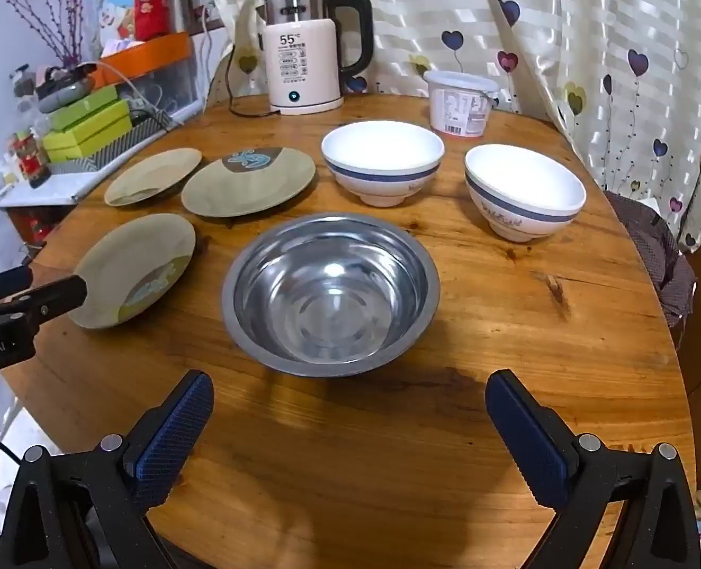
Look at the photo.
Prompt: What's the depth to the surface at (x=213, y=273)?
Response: 0.257 meters

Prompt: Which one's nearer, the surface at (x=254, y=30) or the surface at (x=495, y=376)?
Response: the surface at (x=495, y=376)

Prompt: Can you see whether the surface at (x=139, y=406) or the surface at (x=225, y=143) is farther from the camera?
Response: the surface at (x=225, y=143)

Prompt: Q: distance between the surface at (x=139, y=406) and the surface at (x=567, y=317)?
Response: 0.315 meters

